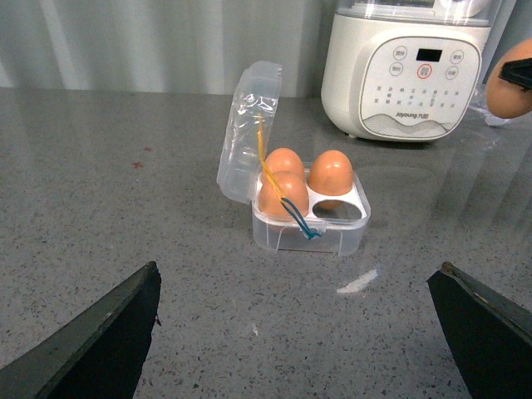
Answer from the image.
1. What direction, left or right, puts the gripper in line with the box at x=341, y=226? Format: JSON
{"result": "right"}
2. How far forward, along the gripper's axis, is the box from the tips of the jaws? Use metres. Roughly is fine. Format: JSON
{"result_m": 0.14}
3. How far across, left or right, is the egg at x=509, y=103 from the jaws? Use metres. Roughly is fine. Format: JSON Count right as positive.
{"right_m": 0.17}
